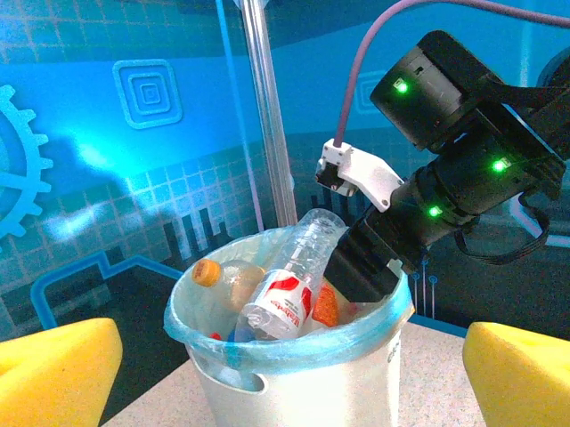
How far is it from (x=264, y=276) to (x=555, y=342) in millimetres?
339

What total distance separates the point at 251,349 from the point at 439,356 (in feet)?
1.615

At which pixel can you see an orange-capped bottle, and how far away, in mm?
(214,271), 403 mm

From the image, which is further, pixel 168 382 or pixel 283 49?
pixel 283 49

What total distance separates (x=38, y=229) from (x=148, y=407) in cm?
36.8

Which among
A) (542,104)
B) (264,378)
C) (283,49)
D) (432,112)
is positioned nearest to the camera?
(542,104)

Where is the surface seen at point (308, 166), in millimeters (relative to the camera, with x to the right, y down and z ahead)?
(56, -110, 824)

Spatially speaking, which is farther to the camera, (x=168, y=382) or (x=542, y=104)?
(x=168, y=382)

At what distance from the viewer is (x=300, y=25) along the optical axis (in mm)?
707

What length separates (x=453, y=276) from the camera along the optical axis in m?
0.684

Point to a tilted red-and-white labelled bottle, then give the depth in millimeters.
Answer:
(283, 301), 364 millimeters

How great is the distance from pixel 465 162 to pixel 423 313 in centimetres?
60.0

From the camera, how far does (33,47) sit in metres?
0.487

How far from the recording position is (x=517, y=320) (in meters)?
0.632

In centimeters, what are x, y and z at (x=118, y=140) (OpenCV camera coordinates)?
(-28.3, -12.3, 58.7)

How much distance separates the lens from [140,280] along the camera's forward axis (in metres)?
0.637

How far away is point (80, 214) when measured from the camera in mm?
552

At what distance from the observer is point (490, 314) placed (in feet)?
2.173

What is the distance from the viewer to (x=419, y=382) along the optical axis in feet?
1.917
